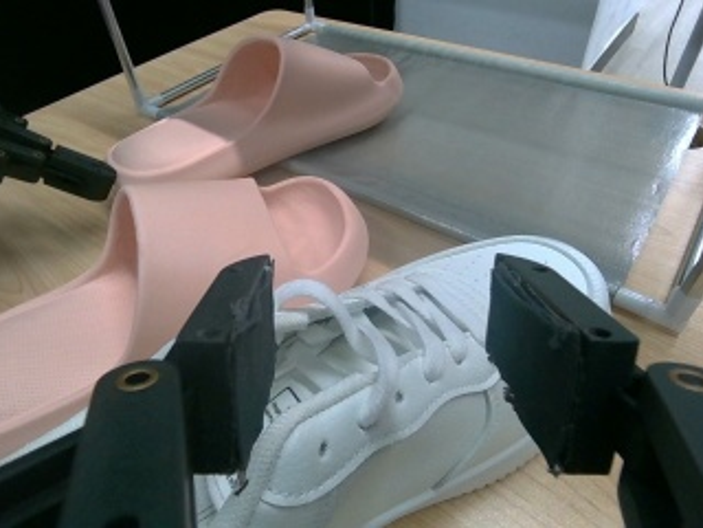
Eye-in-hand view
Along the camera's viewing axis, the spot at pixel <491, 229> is 31.7 centimetres out.
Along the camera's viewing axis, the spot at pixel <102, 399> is 6.4 centimetres out.
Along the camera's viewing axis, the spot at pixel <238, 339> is 7.5 centimetres out.
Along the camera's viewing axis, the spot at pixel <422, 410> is 14.8 centimetres out.
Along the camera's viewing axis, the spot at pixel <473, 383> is 16.5 centimetres out.
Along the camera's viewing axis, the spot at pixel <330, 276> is 25.7 centimetres out.
